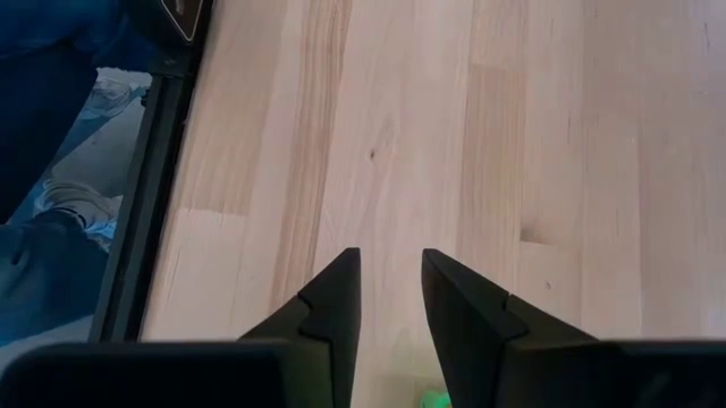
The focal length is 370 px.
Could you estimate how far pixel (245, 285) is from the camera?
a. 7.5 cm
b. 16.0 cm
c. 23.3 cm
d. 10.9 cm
c
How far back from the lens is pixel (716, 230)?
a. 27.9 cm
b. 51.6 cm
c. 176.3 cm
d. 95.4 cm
a
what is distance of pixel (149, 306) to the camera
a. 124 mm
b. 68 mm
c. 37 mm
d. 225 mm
d
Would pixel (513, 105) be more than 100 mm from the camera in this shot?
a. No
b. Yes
b
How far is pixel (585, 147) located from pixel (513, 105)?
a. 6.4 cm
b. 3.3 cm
a
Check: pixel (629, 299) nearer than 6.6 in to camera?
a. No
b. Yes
a
